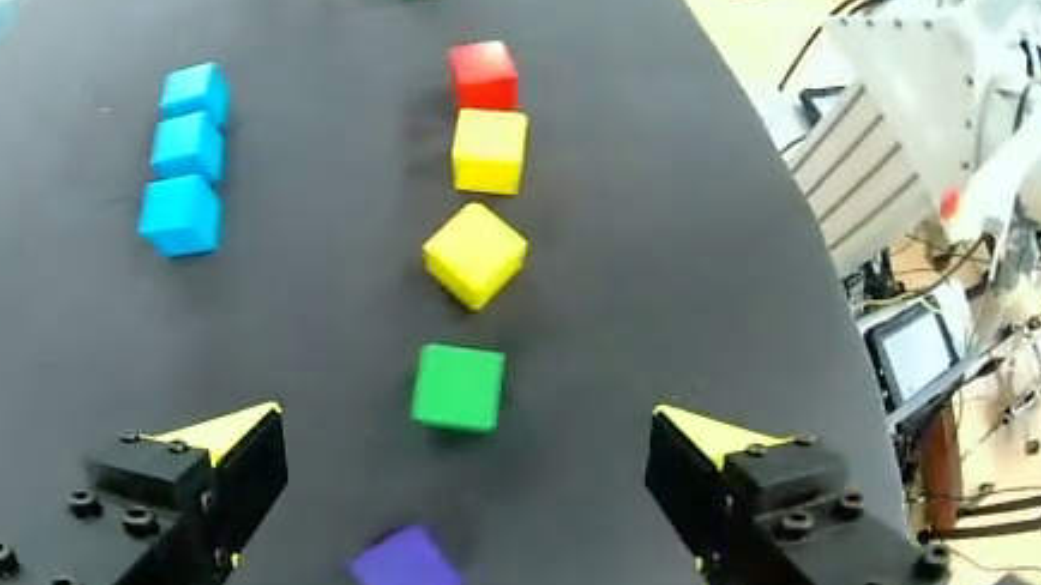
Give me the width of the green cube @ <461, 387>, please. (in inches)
1.4

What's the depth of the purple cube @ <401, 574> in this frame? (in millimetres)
152

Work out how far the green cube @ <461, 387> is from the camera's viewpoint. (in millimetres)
186

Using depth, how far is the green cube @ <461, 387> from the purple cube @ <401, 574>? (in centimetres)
7.7

